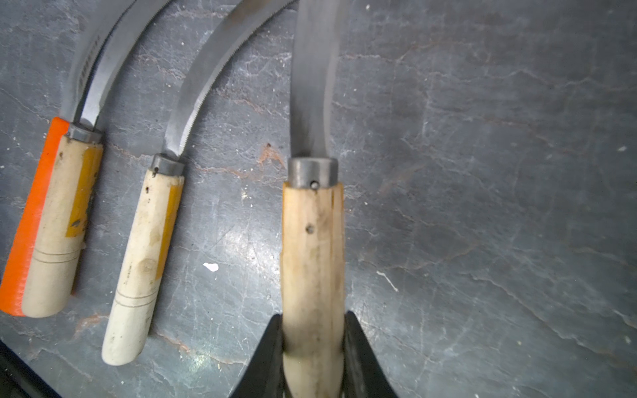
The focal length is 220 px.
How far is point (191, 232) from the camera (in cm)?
15.5
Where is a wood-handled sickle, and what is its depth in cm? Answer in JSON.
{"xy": [158, 205], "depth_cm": 13.7}
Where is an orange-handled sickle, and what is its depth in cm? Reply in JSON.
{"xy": [63, 195], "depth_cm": 15.0}
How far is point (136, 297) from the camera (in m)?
0.144
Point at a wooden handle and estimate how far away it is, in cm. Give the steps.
Pixel: (313, 253)
Endpoints: (281, 290), (343, 290)
Span in the image = 343 − 281 = 62 px
Real span ≈ 2.0 cm
Distance from the camera = focal length × real span / span in the image = 220 × 2.0 / 62 = 7.1 cm
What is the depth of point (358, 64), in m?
0.123
